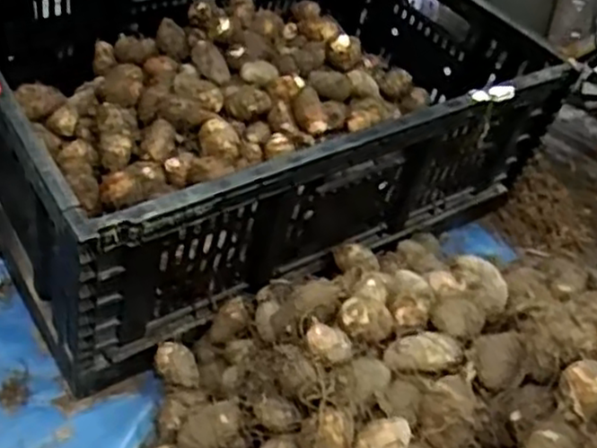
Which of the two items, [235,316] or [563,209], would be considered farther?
[563,209]

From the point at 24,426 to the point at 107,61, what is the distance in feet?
1.50

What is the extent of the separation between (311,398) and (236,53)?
471mm

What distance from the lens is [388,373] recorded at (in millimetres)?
580

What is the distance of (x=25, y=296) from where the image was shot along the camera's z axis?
719 mm

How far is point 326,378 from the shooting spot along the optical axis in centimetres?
56.3

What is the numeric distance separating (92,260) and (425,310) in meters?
0.27

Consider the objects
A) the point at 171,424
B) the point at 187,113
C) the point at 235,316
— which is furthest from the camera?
the point at 187,113

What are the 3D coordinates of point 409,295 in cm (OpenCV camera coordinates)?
(8.7, 5.7, 60.3)

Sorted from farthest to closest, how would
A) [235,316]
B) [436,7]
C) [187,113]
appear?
[436,7] > [187,113] > [235,316]

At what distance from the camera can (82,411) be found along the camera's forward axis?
0.65 m

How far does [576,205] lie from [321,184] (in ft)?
1.40

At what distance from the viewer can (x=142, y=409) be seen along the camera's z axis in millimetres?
653

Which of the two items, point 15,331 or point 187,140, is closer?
point 15,331

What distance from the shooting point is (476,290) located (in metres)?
0.65

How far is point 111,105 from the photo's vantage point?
2.626ft

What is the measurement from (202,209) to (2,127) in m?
0.21

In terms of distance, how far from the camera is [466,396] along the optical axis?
0.56 m

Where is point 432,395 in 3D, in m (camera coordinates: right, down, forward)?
(0.096, 0.125, 0.560)

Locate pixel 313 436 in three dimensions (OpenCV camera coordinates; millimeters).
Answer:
(9, 156, 550)

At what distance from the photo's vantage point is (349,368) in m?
0.57

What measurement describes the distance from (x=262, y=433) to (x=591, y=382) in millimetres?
239

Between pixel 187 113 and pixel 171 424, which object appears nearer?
pixel 171 424
